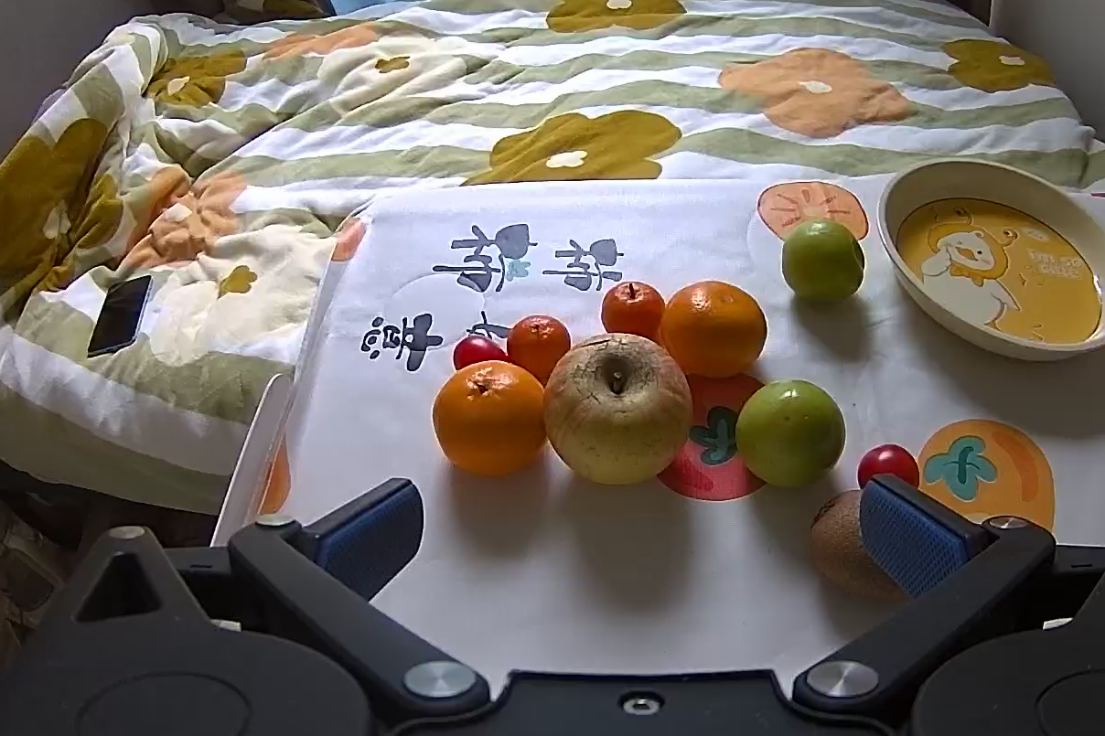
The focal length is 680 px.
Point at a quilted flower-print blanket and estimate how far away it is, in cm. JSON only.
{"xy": [654, 80], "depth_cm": 98.8}
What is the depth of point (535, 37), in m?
1.16
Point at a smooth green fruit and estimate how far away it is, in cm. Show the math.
Pixel: (788, 432)
Endpoints: (747, 467), (832, 399)
Size in the image = √((832 - 747)² + (467 - 399)²) = 109 px
True size ≈ 5.3 cm
Depth = focal length · true size / size in the image = 680 · 5.3 / 109 = 33.1 cm
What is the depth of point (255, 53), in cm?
111.5
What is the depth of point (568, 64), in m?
1.07
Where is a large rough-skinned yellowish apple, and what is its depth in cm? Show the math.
Pixel: (617, 409)
Endpoints: (617, 334), (617, 485)
Size in the image = 485 - 334 = 151 px
True size ≈ 7.2 cm
Depth = focal length · true size / size in the image = 680 · 7.2 / 151 = 32.4 cm
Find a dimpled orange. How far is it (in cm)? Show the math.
Pixel: (489, 418)
Endpoints: (485, 362), (492, 476)
Size in the image = √((492 - 485)² + (476 - 362)²) = 114 px
True size ≈ 5.7 cm
Depth = focal length · true size / size in the image = 680 · 5.7 / 114 = 34.0 cm
